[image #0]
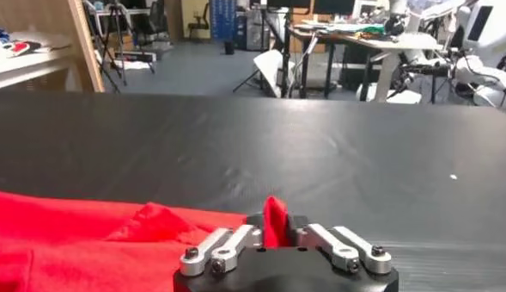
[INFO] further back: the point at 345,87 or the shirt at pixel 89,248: point at 345,87
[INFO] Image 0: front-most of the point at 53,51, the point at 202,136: point at 202,136
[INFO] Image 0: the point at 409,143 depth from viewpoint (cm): 36.7
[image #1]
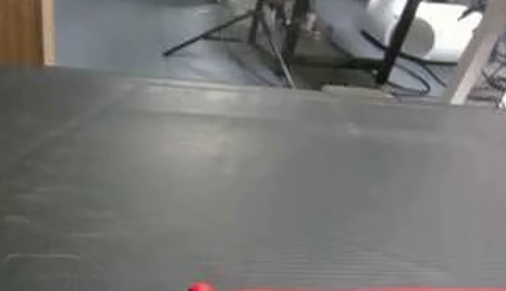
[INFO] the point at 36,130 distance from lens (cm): 29.6
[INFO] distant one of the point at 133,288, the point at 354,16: point at 354,16
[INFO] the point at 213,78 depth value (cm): 217.7
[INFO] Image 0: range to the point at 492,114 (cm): 46.9
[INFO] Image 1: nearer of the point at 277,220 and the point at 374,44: point at 277,220
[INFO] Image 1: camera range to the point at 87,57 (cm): 212.9
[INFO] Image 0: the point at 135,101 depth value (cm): 49.5
